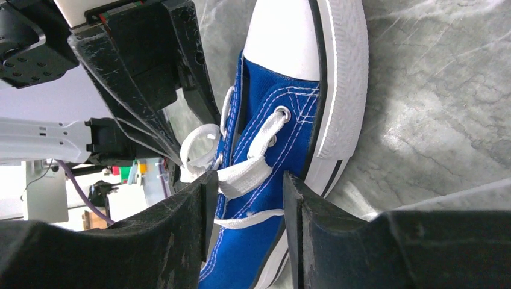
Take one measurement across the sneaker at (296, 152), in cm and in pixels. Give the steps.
Real size ≈ 8.3 cm
Edges: (222, 114), (339, 175)
Size in the image = √((339 - 222)² + (175 - 114)²) = 132 px
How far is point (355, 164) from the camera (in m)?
0.147
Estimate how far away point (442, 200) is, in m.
0.110
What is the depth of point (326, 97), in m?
0.121
